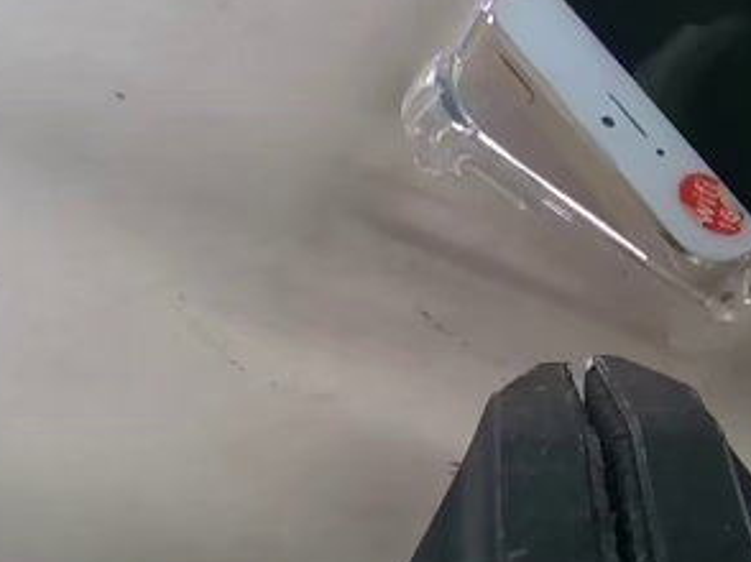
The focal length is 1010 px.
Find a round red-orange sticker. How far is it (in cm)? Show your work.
Location: (706, 200)
Edges: (685, 178), (739, 232)
Apparent size = sqrt((739 - 685)^2 + (232 - 178)^2) = 76 px
True size ≈ 1.1 cm
Depth = focal length * true size / apparent size = 1010 * 1.1 / 76 = 14.6 cm
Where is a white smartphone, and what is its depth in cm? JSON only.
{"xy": [716, 129], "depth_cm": 15.9}
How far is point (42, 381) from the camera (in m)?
0.120
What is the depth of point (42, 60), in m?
0.152
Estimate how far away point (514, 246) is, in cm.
14.6
